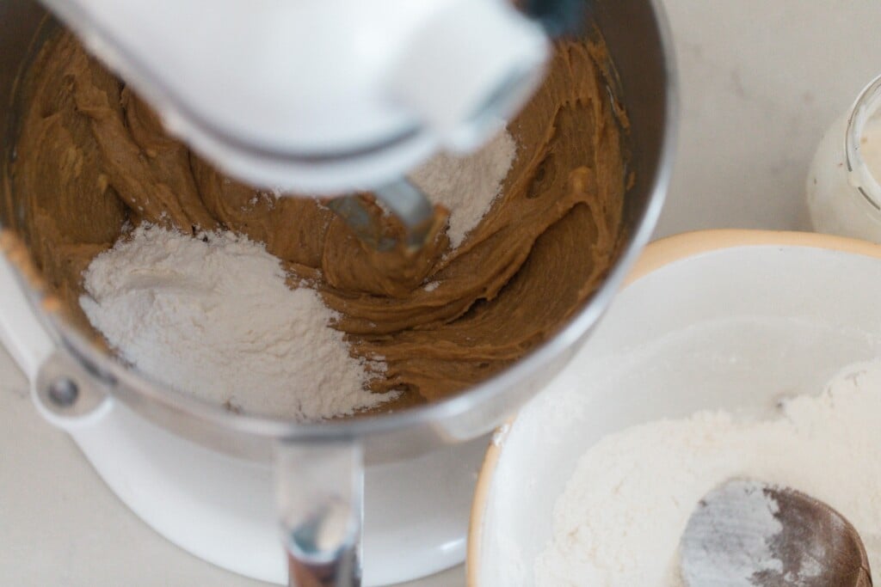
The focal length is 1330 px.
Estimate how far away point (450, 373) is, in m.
0.414
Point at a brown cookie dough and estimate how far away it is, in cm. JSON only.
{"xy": [363, 284], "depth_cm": 43.5}
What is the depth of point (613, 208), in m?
0.400
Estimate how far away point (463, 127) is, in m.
0.291
